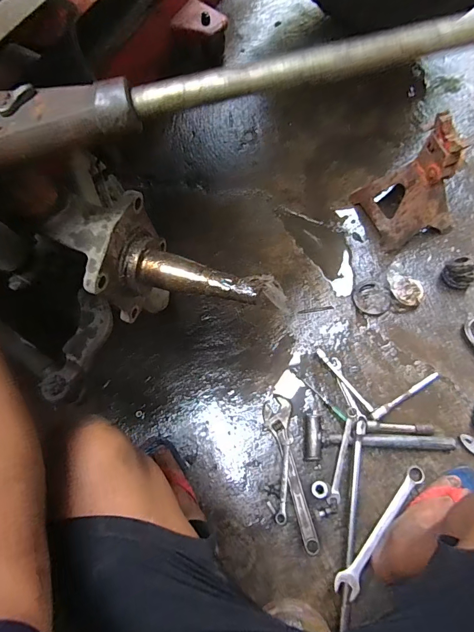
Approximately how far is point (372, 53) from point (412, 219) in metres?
0.661

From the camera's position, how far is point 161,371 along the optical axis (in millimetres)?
838

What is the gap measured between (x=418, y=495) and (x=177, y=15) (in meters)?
1.313

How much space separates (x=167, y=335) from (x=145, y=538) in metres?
0.525

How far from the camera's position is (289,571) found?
703 millimetres

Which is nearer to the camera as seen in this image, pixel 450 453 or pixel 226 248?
pixel 450 453

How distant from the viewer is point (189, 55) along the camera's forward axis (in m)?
1.063

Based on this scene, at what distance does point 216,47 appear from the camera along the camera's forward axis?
109.2 cm

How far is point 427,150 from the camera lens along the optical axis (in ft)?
2.510

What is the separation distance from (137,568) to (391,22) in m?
1.330

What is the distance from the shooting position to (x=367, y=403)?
2.589 feet

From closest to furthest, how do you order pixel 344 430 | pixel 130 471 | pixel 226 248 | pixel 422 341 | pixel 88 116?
pixel 88 116, pixel 130 471, pixel 344 430, pixel 422 341, pixel 226 248

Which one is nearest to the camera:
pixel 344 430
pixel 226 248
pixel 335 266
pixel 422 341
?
pixel 344 430

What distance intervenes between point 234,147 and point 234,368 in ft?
2.056

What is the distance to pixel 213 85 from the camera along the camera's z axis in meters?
0.273

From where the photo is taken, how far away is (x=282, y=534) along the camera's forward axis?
0.726 m

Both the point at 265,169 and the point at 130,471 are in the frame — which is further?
the point at 265,169

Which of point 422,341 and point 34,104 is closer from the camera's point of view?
point 34,104

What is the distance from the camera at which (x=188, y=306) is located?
861 mm

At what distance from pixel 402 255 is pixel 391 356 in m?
0.255

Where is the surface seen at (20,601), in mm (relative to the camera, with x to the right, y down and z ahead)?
(-141, 186, 241)

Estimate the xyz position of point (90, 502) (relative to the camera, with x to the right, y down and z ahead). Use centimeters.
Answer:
(-13.4, 17.0, 33.9)

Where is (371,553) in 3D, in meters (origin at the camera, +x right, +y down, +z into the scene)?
(0.247, 0.436, 0.681)
